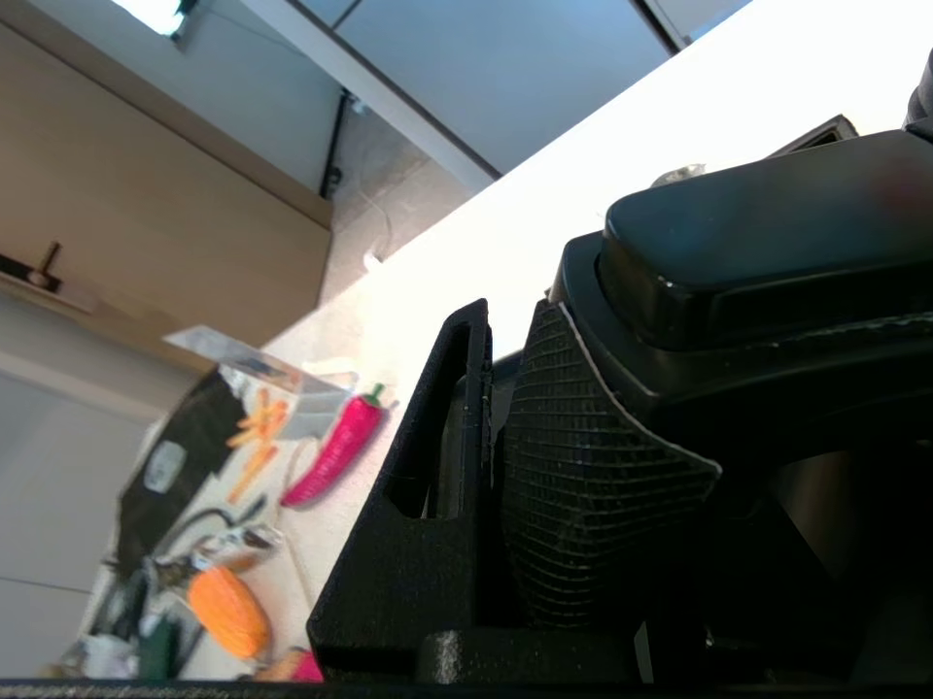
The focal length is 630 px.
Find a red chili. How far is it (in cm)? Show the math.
Location: (361, 416)
Edge pixels: (299, 505), (383, 386)
Size in pixels = sqrt((383 - 299)^2 + (505 - 386)^2) = 146 px
Real size: about 14.3 cm
Distance = focal length * real size / size in pixels = 630 * 14.3 / 146 = 61.7 cm
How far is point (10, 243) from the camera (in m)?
2.055
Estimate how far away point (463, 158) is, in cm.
204.8
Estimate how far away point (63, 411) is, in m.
1.870
